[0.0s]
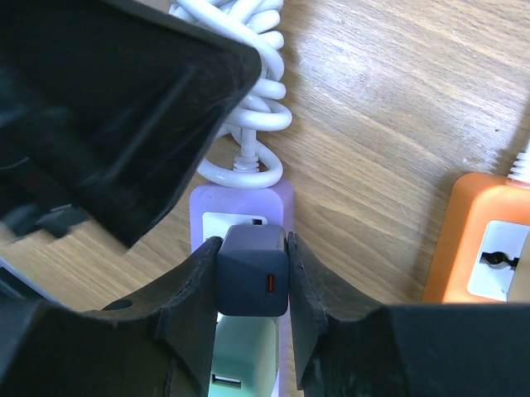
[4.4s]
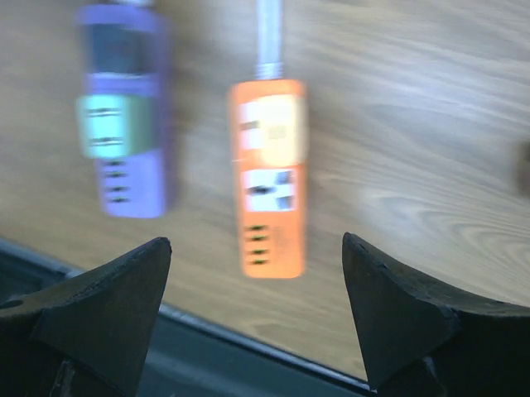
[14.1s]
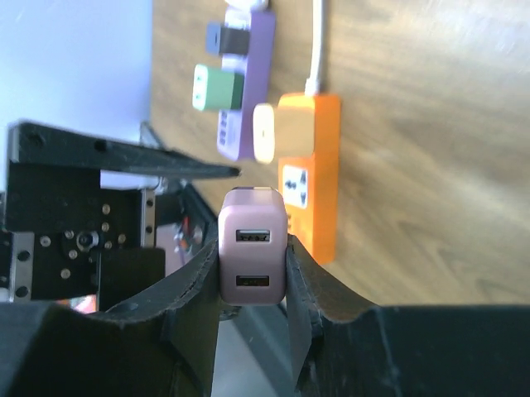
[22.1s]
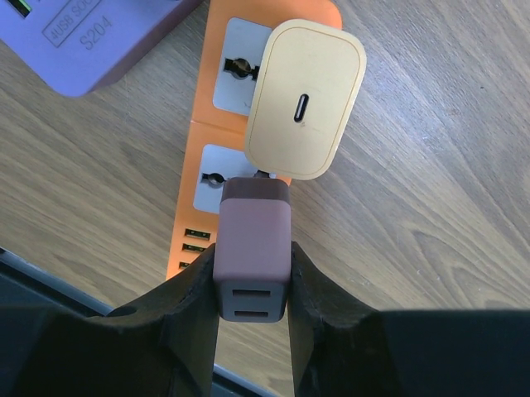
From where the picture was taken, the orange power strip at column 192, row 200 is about 6.0 in away.
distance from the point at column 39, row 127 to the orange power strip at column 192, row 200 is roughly 3.6 in
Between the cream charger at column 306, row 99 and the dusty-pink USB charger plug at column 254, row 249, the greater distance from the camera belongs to the dusty-pink USB charger plug.
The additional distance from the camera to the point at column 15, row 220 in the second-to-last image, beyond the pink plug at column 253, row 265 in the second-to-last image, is 2.7 in.
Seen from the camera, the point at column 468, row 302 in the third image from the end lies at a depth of 2.9 in.
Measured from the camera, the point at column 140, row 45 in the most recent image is 5.0 in away.
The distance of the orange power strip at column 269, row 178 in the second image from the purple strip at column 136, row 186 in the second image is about 4.3 in.
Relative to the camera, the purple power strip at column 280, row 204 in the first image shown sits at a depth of 5.9 in.
